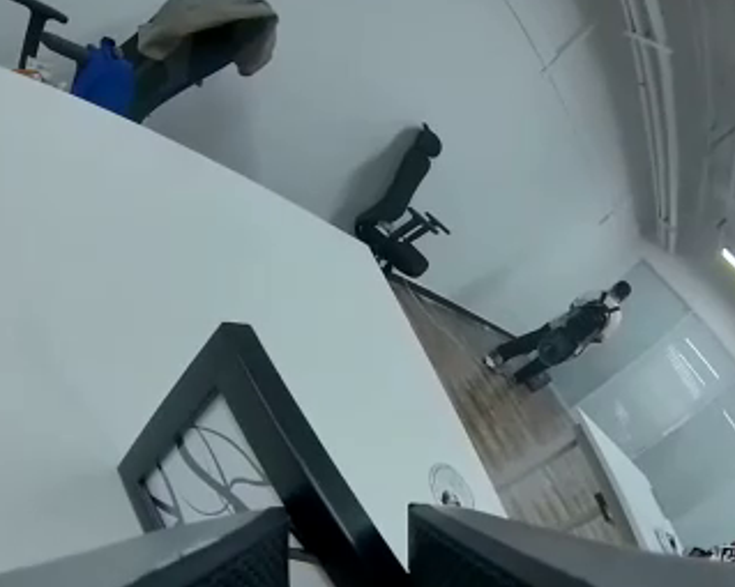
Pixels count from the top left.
In this picture, how far from the camera is pixel (526, 245)? Answer: 3.75 meters.
Checking: how far is pixel (526, 245) from pixel (623, 61)? Answer: 2.08 meters.
camera distance: pixel (298, 70) less than pixel (623, 61)? Write 1 for yes and 0 for no. Answer: 1
What's the range from the camera to pixel (390, 256)? Answer: 2.42 meters.
From where this photo was taken, how far away is pixel (330, 187)? Answer: 2.44 meters.
Kindly provide the distance between pixel (390, 256) and pixel (319, 309). Answer: 2.04 meters.
Which is closer to where the photo was taken from, pixel (291, 164) or pixel (319, 309)? Answer: Pixel (319, 309).
